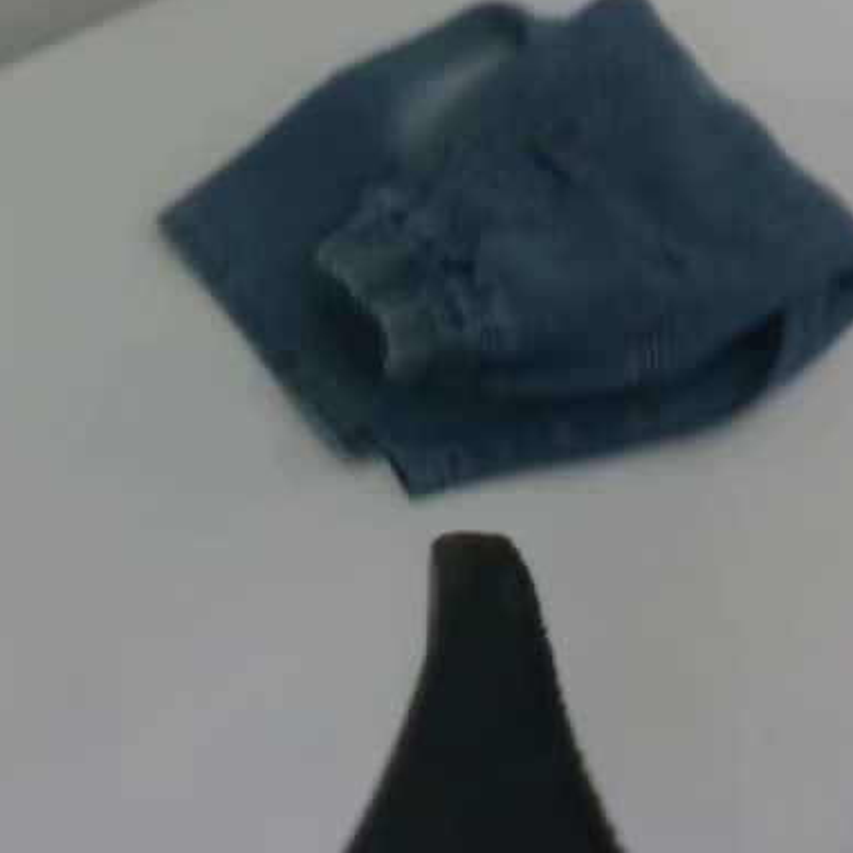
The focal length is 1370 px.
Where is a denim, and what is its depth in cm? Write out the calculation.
Position in the image: (517, 248)
Edge pixels: (317, 422), (724, 96)
Span in pixels = √((724 − 317)² + (422 − 96)²) = 521 px
Physical span ≈ 25.3 cm
Depth = focal length × physical span / span in pixels = 1370 × 25.3 / 521 = 66.5 cm
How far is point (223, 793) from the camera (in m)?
0.558
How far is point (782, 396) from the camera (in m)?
0.644
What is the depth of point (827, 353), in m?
0.653
